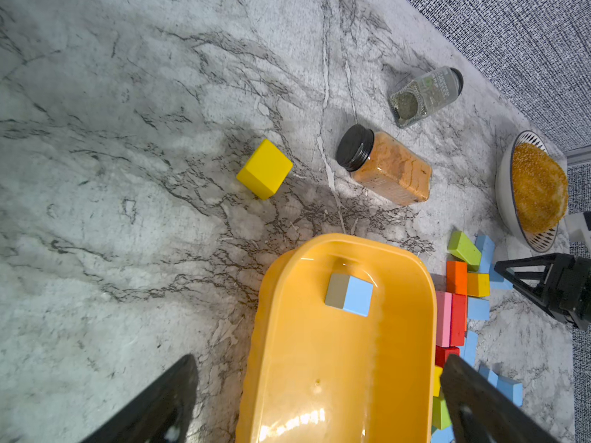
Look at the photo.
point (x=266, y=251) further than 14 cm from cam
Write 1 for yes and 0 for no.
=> 1
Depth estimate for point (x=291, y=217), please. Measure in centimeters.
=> 23
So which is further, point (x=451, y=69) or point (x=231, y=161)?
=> point (x=451, y=69)
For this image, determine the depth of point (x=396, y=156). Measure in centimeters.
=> 24
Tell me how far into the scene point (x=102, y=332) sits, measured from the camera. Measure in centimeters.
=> 17
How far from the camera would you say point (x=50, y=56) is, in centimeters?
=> 17
